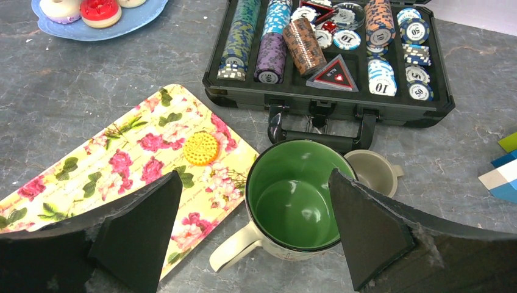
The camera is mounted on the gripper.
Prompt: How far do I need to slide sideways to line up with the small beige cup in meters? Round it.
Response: Right: 0.15 meters

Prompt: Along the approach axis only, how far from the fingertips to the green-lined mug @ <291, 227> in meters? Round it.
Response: 0.04 meters

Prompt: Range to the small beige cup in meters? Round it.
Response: 0.31 meters

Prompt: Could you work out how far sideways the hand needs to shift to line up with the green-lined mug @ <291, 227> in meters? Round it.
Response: Right: 0.04 meters

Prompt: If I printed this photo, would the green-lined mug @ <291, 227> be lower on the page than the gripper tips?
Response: Yes

